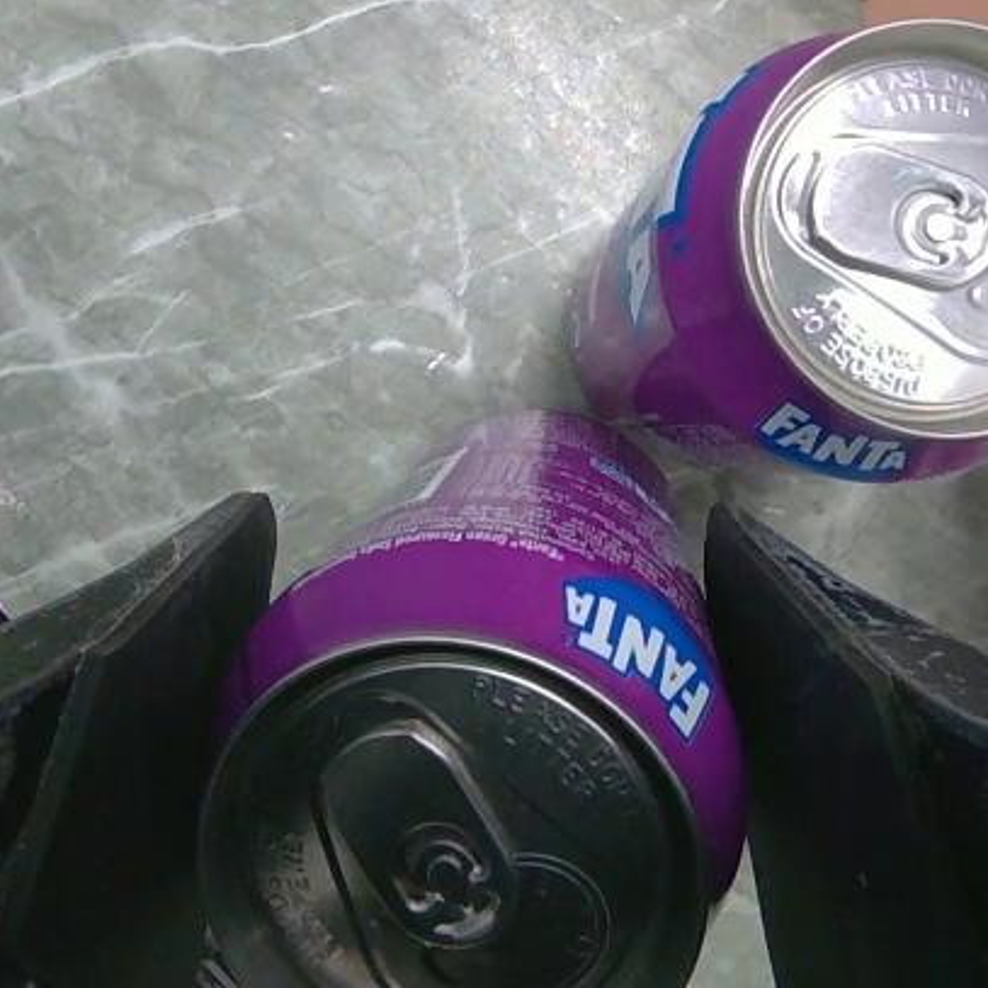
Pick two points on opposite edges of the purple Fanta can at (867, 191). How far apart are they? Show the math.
Actual size ≈ 5.9 cm
Edges: (833, 474), (887, 29)
Size in the image = √((887 − 833)² + (474 − 29)²) = 448 px
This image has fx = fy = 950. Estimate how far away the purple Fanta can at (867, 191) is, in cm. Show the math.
Distance from the camera = focal length × actual size / size in the image = 950 × 5.9 / 448 = 12.5 cm
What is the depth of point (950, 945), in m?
0.075
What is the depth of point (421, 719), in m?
0.090
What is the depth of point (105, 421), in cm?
22.2
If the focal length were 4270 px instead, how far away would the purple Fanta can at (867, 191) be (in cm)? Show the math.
Distance from the camera = focal length × actual size / size in the image = 4270 × 5.9 / 448 = 56.2 cm
